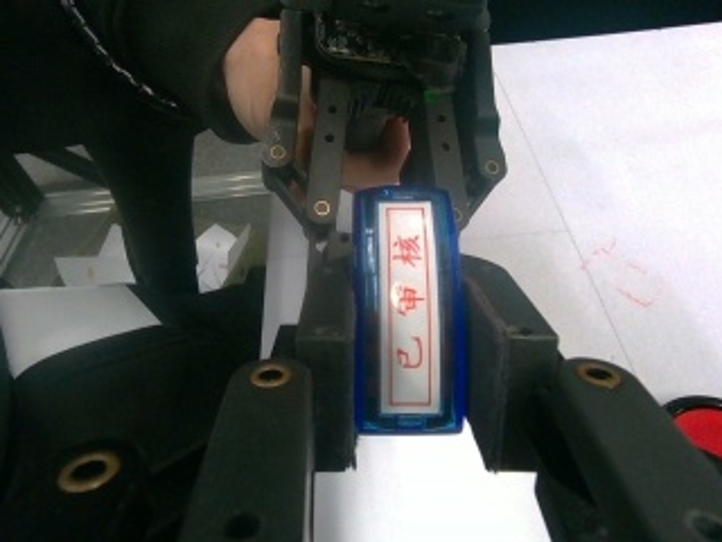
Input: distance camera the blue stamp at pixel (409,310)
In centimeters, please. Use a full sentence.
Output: From the viewpoint of this photo, the blue stamp at pixel (409,310) is 9.1 cm away.
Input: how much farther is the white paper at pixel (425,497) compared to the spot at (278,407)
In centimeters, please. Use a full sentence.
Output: The difference in camera distance, the white paper at pixel (425,497) minus the spot at (278,407), is 16.2 cm.
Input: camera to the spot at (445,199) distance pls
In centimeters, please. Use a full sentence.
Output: Looking through the camera, the spot at (445,199) is about 10.1 cm away.
